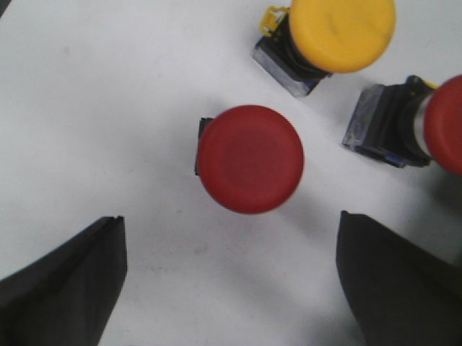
How wide is the red button seen at (250, 151), so I know how far to open the claw?
A) 70 mm B) 38 mm
B)
Let me know the depth of the yellow button seen at (341, 35).
A) 125 mm B) 34 mm C) 65 mm
A)
